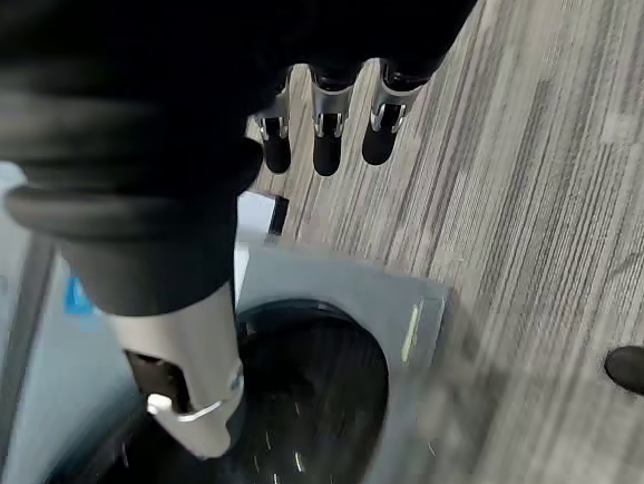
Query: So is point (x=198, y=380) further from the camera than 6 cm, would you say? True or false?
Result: True
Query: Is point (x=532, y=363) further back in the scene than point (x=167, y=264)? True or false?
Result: True
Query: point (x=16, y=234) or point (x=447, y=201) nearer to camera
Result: point (x=16, y=234)
